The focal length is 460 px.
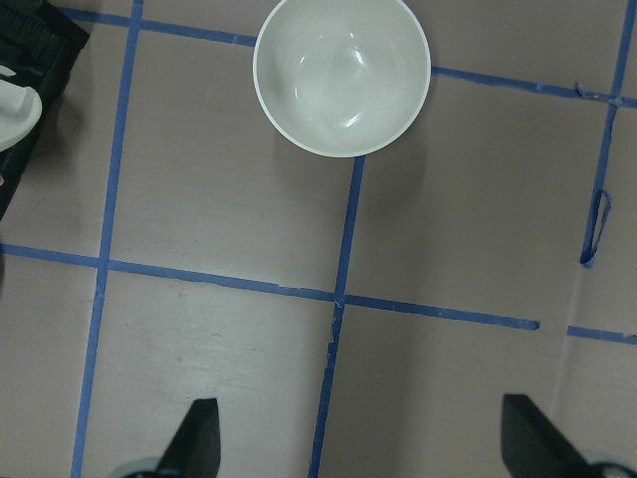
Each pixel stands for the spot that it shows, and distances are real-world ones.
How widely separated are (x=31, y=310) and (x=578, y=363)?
0.56 meters

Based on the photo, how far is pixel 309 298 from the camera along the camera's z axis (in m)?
0.47

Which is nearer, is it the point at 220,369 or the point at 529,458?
the point at 529,458

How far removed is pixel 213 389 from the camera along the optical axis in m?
0.47

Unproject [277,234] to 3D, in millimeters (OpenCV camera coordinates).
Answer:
(-44, -6, 465)

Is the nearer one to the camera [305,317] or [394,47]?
[394,47]

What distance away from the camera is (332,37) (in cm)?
44.0

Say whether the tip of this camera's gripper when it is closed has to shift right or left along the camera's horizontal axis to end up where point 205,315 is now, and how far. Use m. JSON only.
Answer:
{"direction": "left", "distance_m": 0.129}

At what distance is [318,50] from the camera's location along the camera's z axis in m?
0.44

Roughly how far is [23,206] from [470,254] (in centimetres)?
45.0

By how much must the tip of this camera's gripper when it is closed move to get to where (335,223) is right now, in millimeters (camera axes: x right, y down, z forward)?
(2, -75, 305)

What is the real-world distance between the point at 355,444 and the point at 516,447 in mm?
375

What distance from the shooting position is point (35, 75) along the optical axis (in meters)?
0.43

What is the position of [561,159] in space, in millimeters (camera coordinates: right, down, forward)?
(243, -82, 466)

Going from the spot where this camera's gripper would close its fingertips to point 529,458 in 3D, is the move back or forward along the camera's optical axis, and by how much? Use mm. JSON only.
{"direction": "back", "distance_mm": 35}

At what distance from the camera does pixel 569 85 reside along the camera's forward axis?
1.516 feet

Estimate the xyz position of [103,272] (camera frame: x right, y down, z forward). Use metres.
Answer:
(-0.219, 0.032, 0.463)

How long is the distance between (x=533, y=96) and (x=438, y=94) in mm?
96

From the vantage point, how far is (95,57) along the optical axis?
452mm

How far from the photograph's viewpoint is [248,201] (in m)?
0.46

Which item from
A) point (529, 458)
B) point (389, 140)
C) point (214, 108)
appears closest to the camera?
point (529, 458)

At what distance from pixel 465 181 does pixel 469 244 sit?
6.3 centimetres

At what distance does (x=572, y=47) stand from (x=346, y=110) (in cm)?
23.6

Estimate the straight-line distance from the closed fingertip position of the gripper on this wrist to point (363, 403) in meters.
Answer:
0.34

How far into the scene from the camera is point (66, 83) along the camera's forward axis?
0.45 m

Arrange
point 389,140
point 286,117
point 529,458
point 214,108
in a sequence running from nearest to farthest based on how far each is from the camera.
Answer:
point 529,458, point 389,140, point 286,117, point 214,108

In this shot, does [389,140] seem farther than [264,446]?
No
